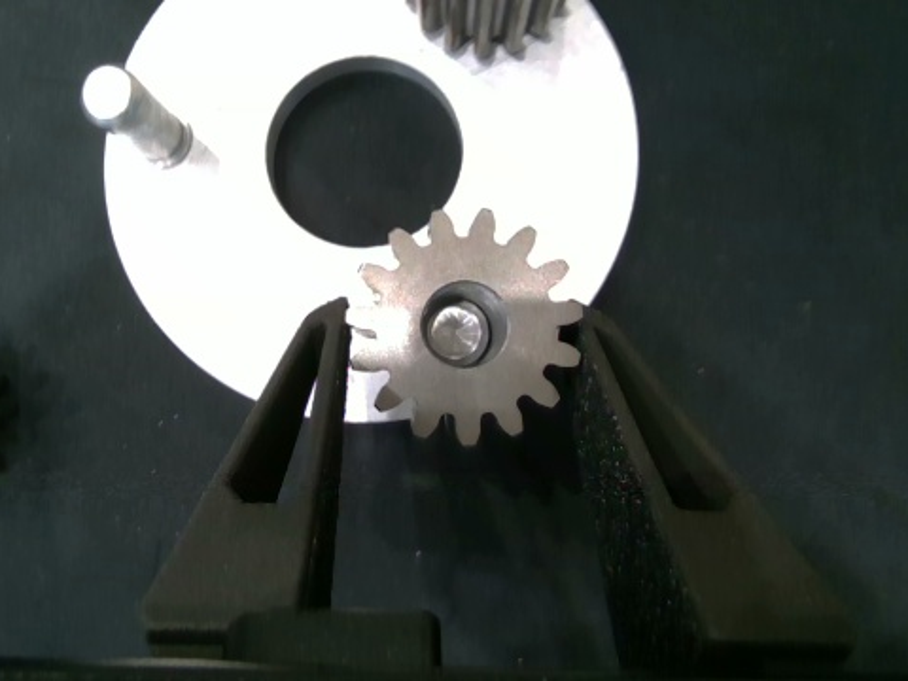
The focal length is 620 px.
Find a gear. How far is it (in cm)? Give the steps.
Position in the image: (464, 320)
Edge pixels: (360, 332), (568, 324)
Size in the image = sqrt((568 - 360)**2 + (332 - 324)**2) = 208 px
Actual size ~ 3.7 cm
Depth = focal length * actual size / size in the image = 620 * 3.7 / 208 = 11.0 cm
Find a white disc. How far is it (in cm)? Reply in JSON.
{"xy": [233, 271], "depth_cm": 15.9}
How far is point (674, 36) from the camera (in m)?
0.164
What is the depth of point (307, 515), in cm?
7.4
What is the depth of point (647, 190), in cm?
16.1
